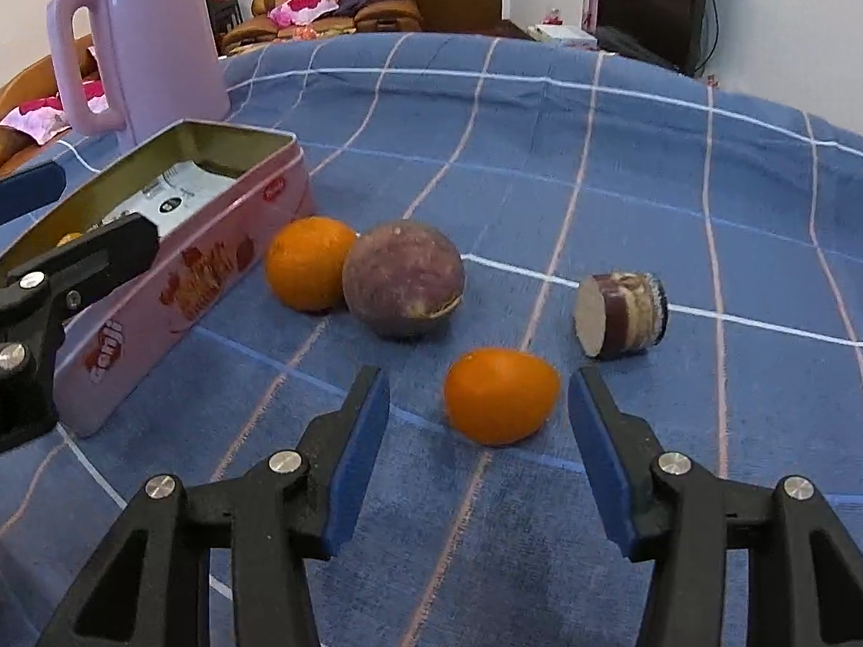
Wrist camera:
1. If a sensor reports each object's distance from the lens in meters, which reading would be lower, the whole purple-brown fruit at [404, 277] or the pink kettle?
The whole purple-brown fruit
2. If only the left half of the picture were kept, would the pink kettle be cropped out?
No
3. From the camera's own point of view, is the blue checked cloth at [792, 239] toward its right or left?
Right
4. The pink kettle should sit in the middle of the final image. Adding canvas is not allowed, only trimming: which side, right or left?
Right
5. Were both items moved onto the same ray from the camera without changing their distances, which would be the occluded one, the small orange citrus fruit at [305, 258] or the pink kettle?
The pink kettle
